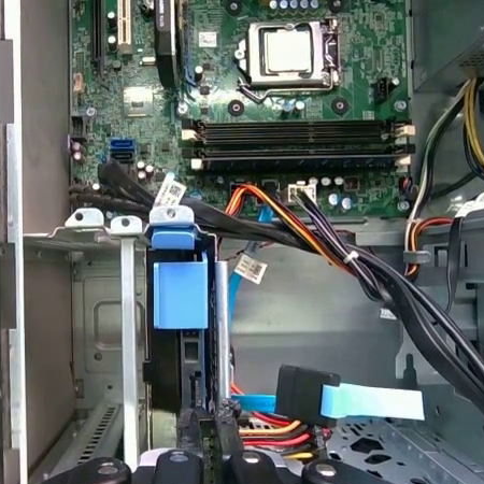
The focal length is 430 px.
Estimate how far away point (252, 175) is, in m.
0.299
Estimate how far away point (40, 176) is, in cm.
23.5
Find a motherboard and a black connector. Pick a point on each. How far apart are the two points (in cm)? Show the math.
Motherboard: at (281, 96), depth ≈ 30.5 cm
Black connector: at (300, 384), depth ≈ 11.4 cm
Offset in the image plane ≈ 15.8 cm
Depth offset = 30.5 - 11.4 = 19.1 cm
Distance = √(offset in the image plane² + depth offset²) = √(15.8² + 19.1²) = 24.8 cm
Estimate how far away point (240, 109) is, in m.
0.305
